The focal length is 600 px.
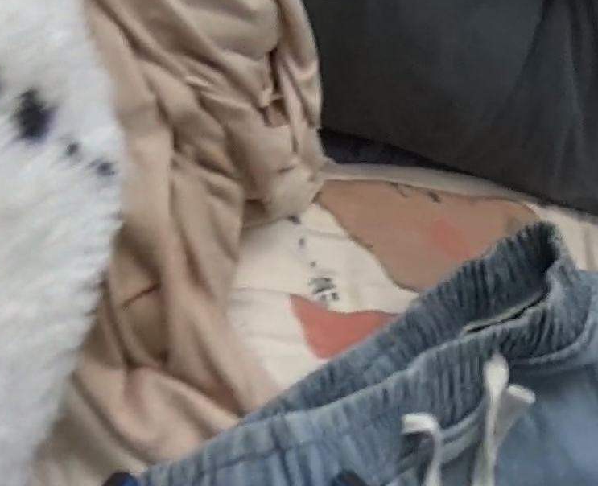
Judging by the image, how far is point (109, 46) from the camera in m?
0.211

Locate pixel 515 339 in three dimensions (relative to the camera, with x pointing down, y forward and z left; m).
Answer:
(0.048, 0.304, -0.118)

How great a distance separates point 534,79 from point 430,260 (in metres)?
0.157

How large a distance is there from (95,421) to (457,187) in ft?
1.121

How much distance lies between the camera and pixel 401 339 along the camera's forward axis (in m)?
0.306

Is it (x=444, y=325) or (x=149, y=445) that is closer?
(x=149, y=445)

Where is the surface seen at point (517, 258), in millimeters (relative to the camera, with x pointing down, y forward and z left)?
(6, 353, -136)

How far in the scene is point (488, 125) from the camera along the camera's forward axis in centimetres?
41.6

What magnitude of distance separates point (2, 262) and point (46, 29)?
6.3 cm

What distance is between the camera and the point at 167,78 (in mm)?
229

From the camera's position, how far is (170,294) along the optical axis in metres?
0.231

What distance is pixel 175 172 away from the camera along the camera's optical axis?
24.2cm

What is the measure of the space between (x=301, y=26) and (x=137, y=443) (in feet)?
0.715

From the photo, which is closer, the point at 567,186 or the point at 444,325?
the point at 444,325

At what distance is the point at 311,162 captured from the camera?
0.364m

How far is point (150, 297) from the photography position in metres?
0.231

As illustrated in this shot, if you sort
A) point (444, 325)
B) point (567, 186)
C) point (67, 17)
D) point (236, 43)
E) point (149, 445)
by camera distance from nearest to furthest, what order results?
1. point (67, 17)
2. point (149, 445)
3. point (236, 43)
4. point (444, 325)
5. point (567, 186)

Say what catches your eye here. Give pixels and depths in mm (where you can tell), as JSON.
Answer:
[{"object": "crumpled beige jersey garment", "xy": [207, 117], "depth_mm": 245}, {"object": "white drawstring", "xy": [488, 446], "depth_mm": 300}, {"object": "gathered elastic waistband", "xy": [400, 358]}]
